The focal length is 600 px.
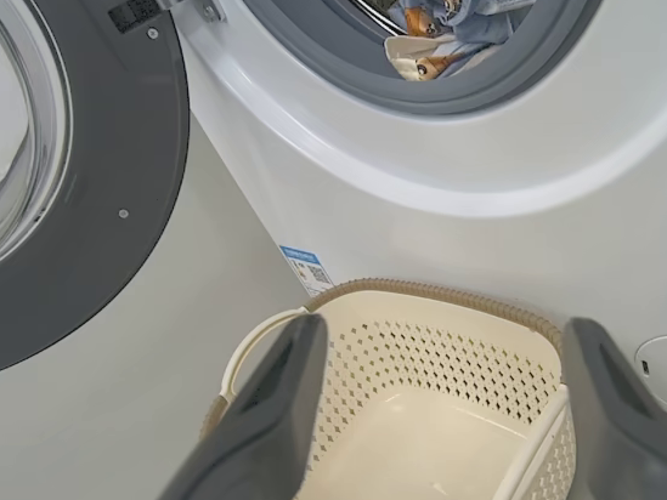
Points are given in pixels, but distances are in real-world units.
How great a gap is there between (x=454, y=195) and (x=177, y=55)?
24.1 centimetres

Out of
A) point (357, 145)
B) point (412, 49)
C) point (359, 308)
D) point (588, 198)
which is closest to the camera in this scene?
point (588, 198)

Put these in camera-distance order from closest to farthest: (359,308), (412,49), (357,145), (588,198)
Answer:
(588,198)
(412,49)
(357,145)
(359,308)

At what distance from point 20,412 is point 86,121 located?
55.6 cm

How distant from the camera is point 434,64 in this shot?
38.2cm

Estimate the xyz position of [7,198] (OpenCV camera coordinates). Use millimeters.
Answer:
(-230, -37, 460)

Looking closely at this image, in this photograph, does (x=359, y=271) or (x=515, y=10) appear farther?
(x=359, y=271)

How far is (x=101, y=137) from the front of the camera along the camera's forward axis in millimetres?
467

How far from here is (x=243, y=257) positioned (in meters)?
0.924

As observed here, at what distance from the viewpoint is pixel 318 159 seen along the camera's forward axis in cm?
49.4

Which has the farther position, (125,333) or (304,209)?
(125,333)

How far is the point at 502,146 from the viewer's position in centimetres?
36.9

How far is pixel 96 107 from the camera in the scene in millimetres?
458

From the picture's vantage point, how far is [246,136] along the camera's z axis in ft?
1.777

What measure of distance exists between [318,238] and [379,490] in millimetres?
238

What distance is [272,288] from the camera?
2.725ft

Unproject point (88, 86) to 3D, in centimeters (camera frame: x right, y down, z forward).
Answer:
(-17.3, -11.7, 45.1)

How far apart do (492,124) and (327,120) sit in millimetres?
155

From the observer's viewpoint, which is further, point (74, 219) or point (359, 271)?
point (359, 271)

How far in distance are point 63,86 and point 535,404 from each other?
0.422 metres

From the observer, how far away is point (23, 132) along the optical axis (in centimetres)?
44.6

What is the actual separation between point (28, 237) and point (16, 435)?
0.457 m

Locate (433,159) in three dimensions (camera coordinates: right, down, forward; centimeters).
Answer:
(7.3, -6.5, 42.2)
